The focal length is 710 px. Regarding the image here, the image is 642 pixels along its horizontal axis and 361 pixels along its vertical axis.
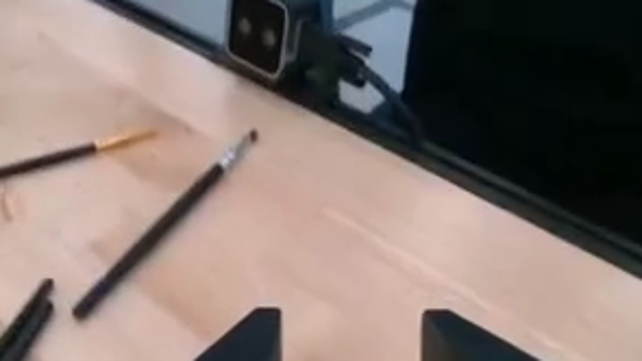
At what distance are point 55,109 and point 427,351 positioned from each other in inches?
12.58

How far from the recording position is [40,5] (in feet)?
1.55

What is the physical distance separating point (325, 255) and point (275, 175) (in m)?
0.06

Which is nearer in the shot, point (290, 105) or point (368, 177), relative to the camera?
point (368, 177)

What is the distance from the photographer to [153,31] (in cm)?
45.8

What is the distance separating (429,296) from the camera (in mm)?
280

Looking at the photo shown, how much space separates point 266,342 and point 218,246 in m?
0.21

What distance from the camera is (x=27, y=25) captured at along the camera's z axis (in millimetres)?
450

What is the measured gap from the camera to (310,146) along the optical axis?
0.36 meters

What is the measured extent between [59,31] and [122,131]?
12.8 centimetres

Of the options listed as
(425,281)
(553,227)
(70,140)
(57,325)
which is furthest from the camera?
(70,140)

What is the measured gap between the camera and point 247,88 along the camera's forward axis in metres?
0.40

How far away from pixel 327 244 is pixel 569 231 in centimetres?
11.0

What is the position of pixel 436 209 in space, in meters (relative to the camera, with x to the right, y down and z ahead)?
(0.052, 0.014, 0.325)

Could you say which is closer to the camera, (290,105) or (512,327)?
(512,327)

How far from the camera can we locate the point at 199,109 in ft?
1.25

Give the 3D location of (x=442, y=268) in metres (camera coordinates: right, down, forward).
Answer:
(0.050, 0.037, 0.294)

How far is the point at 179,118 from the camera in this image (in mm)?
372

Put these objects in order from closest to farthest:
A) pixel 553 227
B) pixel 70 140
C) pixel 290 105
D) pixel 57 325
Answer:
pixel 57 325 → pixel 553 227 → pixel 70 140 → pixel 290 105

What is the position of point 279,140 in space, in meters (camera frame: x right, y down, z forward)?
(-0.021, -0.020, 0.361)

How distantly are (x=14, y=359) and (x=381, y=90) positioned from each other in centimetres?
22.1

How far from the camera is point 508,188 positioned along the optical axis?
344 mm

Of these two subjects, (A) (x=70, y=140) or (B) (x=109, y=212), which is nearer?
(B) (x=109, y=212)
